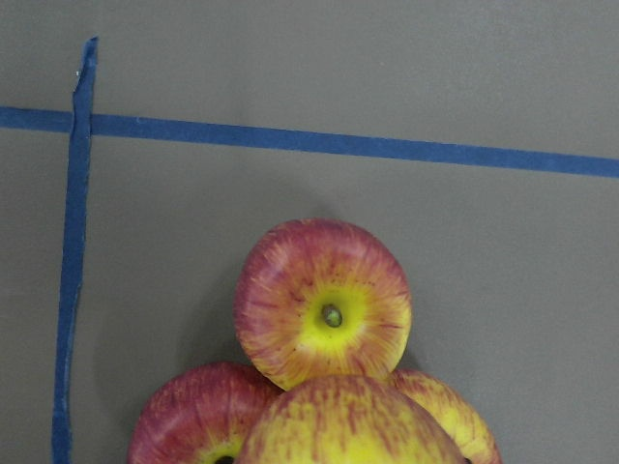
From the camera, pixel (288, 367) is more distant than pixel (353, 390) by 22 millimeters.
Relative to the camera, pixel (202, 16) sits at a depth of 207 millimeters.
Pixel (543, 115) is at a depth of 224 millimeters.
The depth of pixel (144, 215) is 205 millimeters.
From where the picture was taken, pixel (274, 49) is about 210 millimeters away.
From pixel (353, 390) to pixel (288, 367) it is 30 millimeters.
